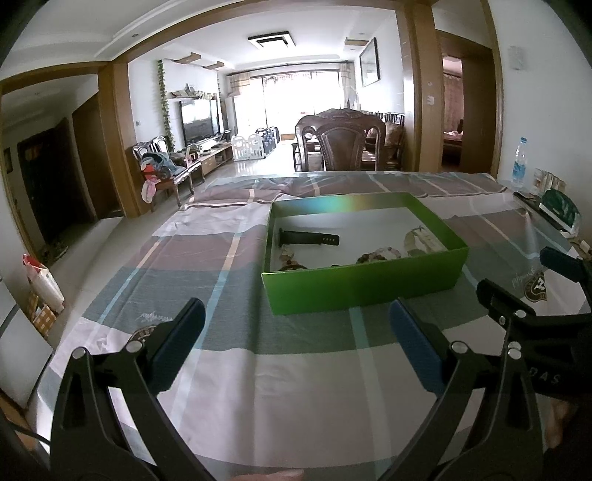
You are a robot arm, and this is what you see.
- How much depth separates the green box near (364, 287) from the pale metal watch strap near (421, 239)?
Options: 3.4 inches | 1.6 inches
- 1.6 inches
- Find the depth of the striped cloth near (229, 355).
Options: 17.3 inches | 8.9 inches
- 8.9 inches
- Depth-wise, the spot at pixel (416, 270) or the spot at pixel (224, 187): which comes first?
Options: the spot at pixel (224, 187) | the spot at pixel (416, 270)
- the spot at pixel (416, 270)
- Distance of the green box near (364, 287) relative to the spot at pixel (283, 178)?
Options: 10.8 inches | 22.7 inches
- 22.7 inches
